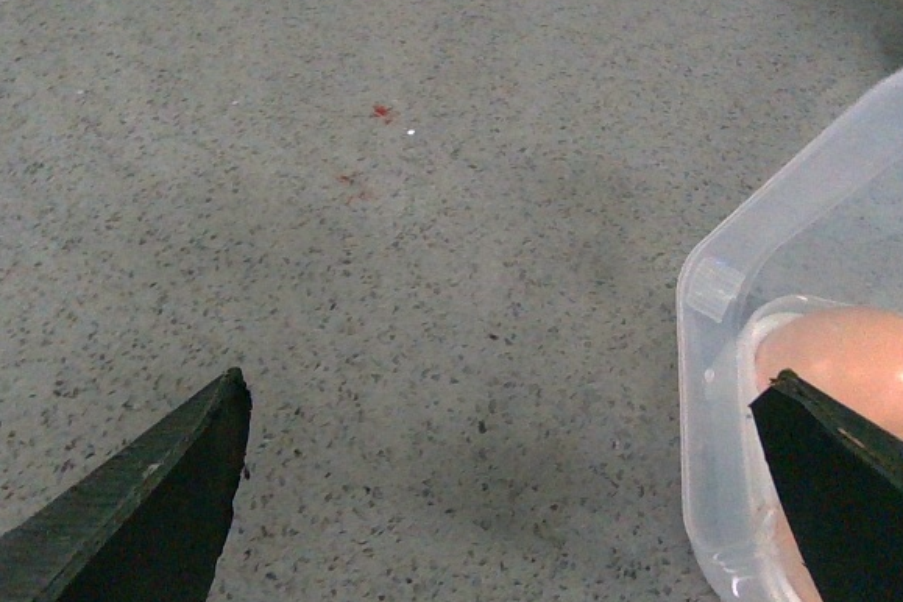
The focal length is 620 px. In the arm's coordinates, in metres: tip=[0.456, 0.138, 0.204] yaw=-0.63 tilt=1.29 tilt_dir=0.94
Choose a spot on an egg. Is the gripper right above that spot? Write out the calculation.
Egg: pixel (874, 359)
Going straight down, the gripper lands at: (466, 578)
Offset right in the image ≈ 0.098 m
Offset up in the image ≈ 0.034 m
Image right, in the arm's axes = (cos(yaw), sin(yaw)) = (cos(-0.63), sin(-0.63)) = (0.808, -0.589)
Image up, in the arm's axes = (-sin(yaw), cos(yaw)) = (0.589, 0.808)
Move = offset right × image right + offset up × image up = 0.098 × (0.808, -0.589) + 0.034 × (0.589, 0.808) = (0.099, -0.030) m
New position = tip + move = (0.456, 0.138) + (0.099, -0.030) = (0.555, 0.108) m
Length of the move = √(0.099² + (-0.030)²) = 0.103 m
Lined up (within 0.02 m)? 0.103 ≥ 0.02, so no
